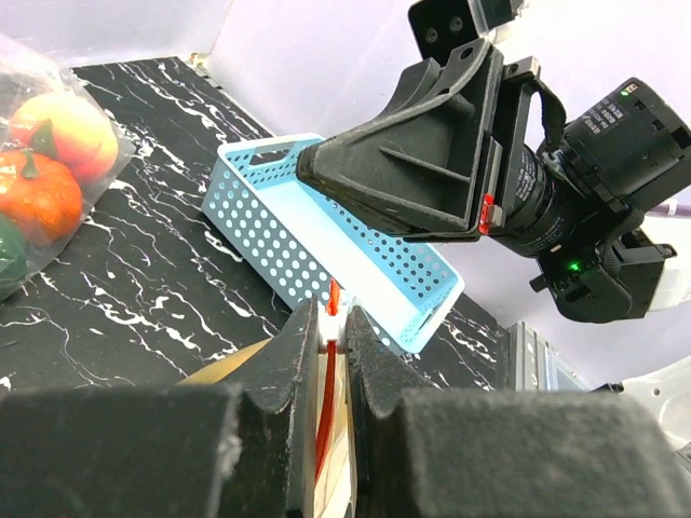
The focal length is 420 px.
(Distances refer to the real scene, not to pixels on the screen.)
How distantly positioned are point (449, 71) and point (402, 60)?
1.623ft

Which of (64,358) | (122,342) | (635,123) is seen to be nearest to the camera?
(635,123)

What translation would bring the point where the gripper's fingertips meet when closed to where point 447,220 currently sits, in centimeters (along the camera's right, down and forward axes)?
(5.3, -3.8, 4.7)

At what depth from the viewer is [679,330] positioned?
67.4cm

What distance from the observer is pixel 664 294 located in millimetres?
287

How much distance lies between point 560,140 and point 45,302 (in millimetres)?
380

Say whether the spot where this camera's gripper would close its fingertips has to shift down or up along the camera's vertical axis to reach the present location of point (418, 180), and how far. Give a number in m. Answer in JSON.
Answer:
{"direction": "up", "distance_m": 0.057}

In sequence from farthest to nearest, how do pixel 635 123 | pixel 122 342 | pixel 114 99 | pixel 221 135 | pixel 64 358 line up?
pixel 221 135
pixel 114 99
pixel 122 342
pixel 64 358
pixel 635 123

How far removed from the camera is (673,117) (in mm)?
219

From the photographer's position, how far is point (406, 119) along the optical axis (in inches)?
7.58

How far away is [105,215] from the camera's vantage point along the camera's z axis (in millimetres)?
409

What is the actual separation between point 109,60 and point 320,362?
2.058 ft

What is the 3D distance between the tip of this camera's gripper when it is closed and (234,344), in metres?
0.272

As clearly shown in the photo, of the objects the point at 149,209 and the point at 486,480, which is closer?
the point at 486,480

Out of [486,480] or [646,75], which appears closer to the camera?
[486,480]

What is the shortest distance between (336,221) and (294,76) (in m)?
0.289

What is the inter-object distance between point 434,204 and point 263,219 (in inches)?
10.32

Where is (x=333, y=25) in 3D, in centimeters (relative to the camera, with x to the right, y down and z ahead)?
(-0.8, -37.8, 67.0)

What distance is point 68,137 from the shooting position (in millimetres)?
352

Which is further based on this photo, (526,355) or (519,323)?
(519,323)

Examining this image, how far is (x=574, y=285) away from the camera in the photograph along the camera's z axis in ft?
0.907

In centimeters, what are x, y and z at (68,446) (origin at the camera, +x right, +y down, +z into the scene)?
(-2.0, 1.3, 3.1)

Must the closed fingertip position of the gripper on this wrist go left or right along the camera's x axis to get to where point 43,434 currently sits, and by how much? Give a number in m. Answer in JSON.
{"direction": "left", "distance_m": 0.020}

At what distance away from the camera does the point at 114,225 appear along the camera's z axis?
409mm

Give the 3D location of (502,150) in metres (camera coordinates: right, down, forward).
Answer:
(0.082, -0.055, 0.209)

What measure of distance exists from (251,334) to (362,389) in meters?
0.354

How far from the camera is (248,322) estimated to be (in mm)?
424
